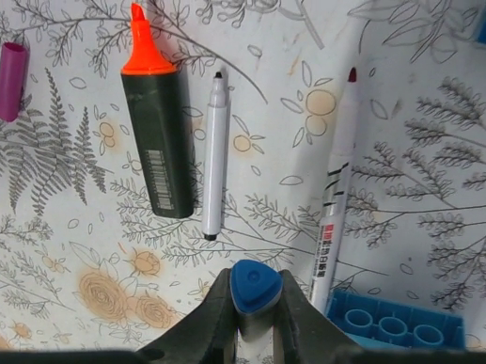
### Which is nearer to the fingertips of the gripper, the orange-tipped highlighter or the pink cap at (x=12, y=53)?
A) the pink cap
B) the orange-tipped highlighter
B) the orange-tipped highlighter

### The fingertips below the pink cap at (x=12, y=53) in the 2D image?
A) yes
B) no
A) yes

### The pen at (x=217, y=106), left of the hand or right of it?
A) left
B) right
A) left

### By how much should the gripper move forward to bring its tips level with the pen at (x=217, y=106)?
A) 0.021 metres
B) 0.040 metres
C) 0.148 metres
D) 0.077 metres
D) 0.077 metres

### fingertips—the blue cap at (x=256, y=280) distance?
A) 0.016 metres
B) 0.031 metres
B) 0.031 metres

